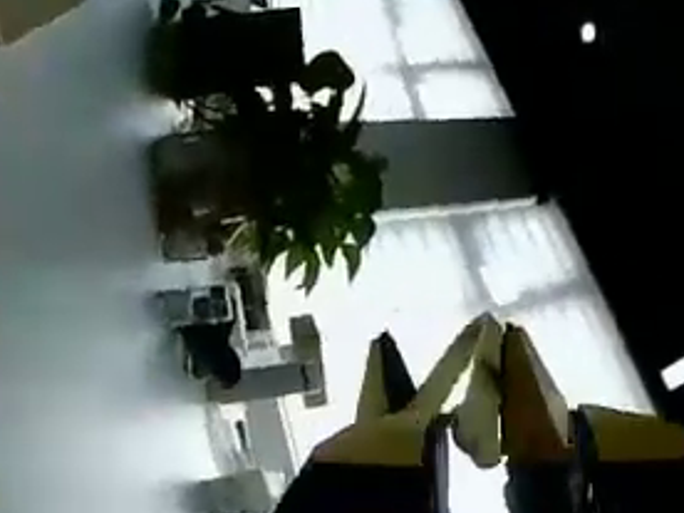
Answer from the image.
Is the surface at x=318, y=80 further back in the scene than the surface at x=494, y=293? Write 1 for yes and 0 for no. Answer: 0
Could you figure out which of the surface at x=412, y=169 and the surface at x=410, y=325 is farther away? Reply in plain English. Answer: Farther: the surface at x=412, y=169
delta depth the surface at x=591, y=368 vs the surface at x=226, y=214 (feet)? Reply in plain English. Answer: Looks like 5.5 ft.
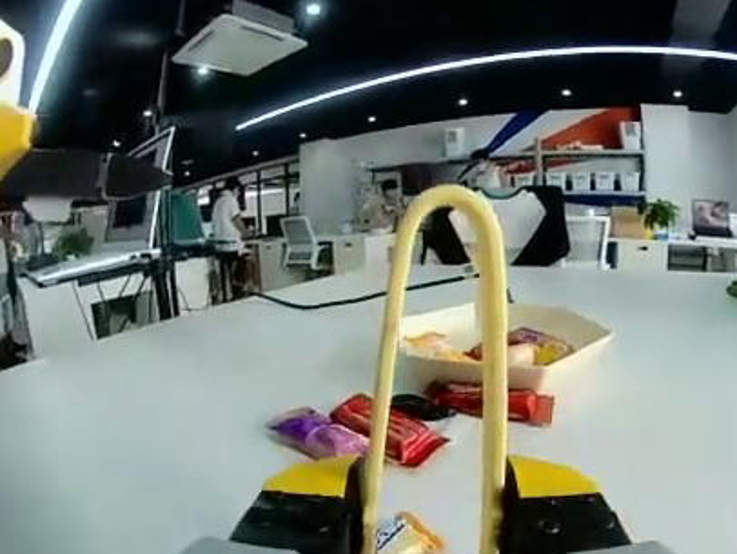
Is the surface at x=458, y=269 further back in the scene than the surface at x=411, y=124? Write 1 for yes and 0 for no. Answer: 0
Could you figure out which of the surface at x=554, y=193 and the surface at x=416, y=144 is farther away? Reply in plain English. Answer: Farther: the surface at x=416, y=144
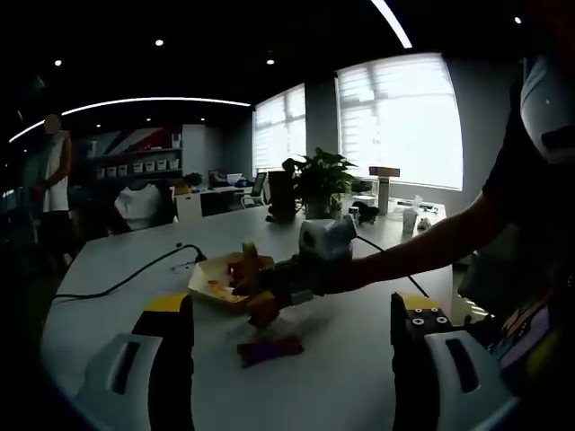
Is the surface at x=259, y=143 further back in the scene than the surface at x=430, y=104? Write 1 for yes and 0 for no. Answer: 1
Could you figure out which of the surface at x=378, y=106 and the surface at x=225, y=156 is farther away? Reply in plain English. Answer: Farther: the surface at x=225, y=156
